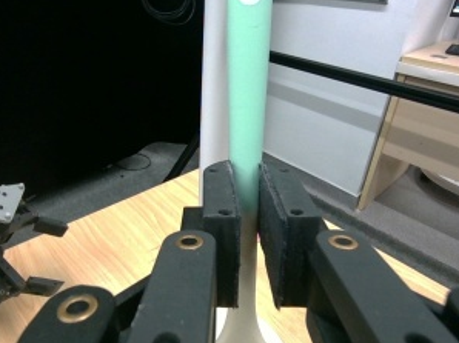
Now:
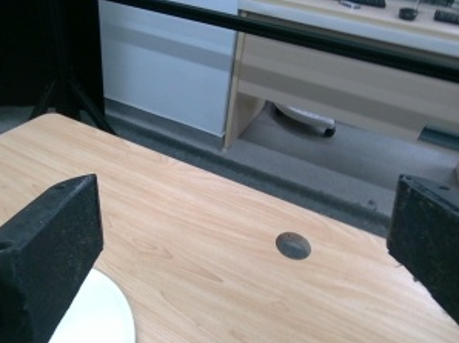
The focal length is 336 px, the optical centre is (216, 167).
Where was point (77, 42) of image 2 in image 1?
hidden
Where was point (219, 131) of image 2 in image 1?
[355, 191]
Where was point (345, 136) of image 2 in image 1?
out of view
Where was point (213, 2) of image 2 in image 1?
[368, 64]
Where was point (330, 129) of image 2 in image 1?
out of view
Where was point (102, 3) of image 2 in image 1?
hidden
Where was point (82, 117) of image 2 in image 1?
hidden
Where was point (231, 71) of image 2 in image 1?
[378, 132]
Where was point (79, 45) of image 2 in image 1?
hidden
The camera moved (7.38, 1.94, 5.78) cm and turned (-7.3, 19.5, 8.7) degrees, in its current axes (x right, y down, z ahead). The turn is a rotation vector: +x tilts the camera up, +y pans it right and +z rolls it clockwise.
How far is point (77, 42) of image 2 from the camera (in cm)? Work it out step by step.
In image 1: hidden, so can't triangulate
Depth ~ 145.3 cm
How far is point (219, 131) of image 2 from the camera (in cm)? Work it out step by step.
In image 1: (355, 191)
Lens distortion: small
Without the rotation = (355, 191) rotated by (7.3, -19.5, -8.7) degrees = (233, 136)
Disparity in x = 233 - 219 = 14 px
Pixels from centre = 233 - 216 = 17 px
Depth = (focal length * move right - pixels from centre * move ahead) / disparity = (336 * 7.38 - 17 * 5.78) / 14 = (2479.68 - 98.26) / 14 = 2381.42 / 14 = 170.1 cm
